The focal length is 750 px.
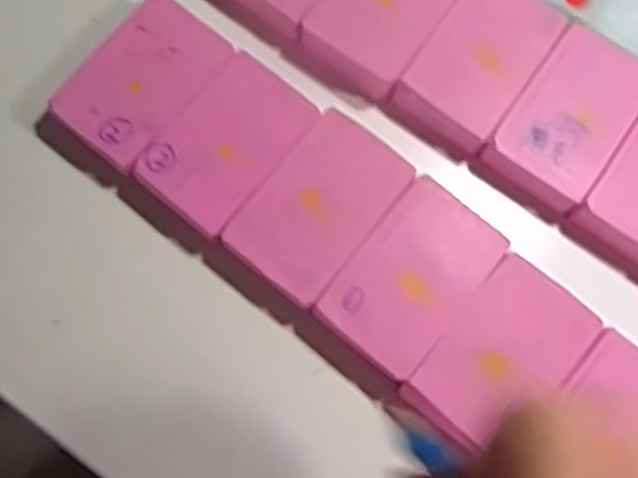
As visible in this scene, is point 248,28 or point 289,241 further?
point 248,28

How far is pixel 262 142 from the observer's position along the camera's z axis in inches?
11.65

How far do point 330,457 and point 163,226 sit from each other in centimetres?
11.2

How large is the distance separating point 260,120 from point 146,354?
0.103 m

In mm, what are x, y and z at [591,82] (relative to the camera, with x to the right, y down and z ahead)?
(110, -63, 308)

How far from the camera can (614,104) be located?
30.6cm

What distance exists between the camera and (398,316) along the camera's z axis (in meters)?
0.282

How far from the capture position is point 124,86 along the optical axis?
11.75 inches

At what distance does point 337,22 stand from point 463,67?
55 millimetres

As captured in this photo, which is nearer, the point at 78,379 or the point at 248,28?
the point at 78,379

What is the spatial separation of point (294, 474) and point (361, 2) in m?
0.191

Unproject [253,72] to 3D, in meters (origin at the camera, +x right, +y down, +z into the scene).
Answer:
(-0.027, -0.068, 0.305)

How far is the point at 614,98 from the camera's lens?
307 millimetres

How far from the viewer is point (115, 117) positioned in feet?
0.971

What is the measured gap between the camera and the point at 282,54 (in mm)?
327

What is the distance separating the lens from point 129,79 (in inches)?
11.78

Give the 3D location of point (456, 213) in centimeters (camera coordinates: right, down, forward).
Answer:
(5.3, -1.0, 29.4)

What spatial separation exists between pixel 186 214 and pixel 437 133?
109 mm

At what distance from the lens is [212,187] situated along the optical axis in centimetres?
29.0

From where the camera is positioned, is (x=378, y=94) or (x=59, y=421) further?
(x=378, y=94)

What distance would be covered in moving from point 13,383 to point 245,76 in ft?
0.495
